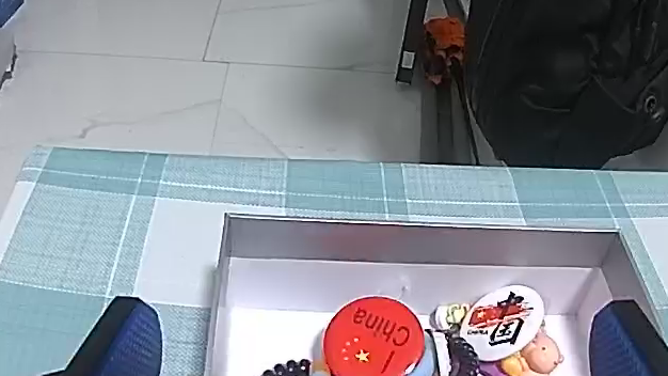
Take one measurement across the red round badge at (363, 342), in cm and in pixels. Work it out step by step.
Real span ≈ 4.3 cm
Endpoints: (323, 342), (425, 342)
Span in the image = 425 - 323 = 102 px
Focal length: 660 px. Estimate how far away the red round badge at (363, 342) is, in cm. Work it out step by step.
Distance = focal length * real span / span in the image = 660 * 4.3 / 102 = 27.8 cm
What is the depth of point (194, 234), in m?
0.34
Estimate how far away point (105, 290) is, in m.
0.30
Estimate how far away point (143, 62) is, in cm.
122.5
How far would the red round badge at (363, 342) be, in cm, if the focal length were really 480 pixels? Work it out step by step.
Distance = focal length * real span / span in the image = 480 * 4.3 / 102 = 20.2 cm
